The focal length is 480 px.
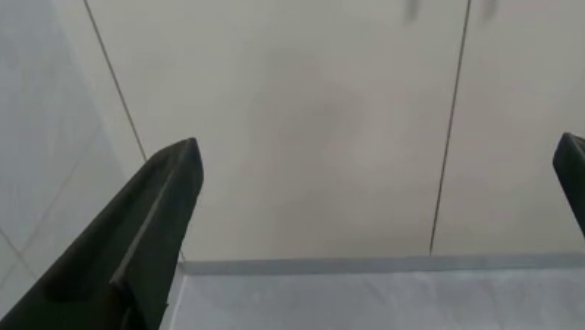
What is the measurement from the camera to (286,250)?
782 mm

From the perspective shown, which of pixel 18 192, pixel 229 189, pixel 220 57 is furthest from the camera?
pixel 229 189

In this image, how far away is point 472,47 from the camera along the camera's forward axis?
1.737ft

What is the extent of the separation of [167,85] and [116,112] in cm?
8.2

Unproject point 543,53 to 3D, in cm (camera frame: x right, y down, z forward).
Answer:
(28.9, -12.9, 52.6)

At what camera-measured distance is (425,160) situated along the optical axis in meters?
0.644

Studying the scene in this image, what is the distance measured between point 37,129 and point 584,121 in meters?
0.639

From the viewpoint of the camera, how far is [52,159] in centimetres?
54.0

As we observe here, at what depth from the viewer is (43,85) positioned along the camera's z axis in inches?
20.70

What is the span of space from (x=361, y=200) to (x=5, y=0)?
0.476 metres

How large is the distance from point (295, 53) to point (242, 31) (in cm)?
6.3

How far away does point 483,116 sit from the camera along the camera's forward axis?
0.590 meters

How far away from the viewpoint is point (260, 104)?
23.74 inches

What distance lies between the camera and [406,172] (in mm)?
661

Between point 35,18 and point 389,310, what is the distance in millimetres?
673

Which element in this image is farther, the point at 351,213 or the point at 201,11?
the point at 351,213

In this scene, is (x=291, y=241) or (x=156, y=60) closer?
(x=156, y=60)

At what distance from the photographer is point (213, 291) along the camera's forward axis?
897 millimetres

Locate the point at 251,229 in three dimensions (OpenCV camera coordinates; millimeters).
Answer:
(-63, 100, 756)

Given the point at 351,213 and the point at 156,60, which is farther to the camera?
the point at 351,213

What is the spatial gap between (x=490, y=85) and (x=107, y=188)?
0.500 metres

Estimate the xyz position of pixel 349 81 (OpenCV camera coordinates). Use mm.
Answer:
(68, -100, 571)

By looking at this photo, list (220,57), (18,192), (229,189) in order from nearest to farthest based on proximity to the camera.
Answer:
(18,192)
(220,57)
(229,189)
